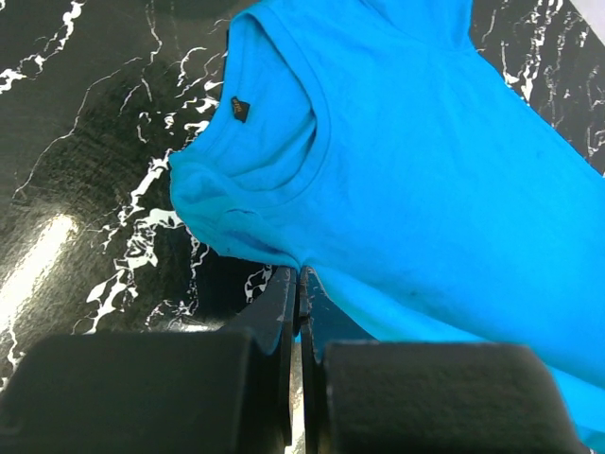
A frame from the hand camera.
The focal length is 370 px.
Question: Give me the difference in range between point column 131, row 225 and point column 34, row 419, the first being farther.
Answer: roughly 9.2 in

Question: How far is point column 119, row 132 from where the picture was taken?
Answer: roughly 10.3 in

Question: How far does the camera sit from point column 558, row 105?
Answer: roughly 19.3 in

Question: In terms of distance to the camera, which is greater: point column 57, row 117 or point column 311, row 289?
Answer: point column 57, row 117

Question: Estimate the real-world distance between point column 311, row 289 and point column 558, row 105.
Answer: roughly 21.2 in

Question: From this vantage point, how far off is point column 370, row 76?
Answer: roughly 13.8 in

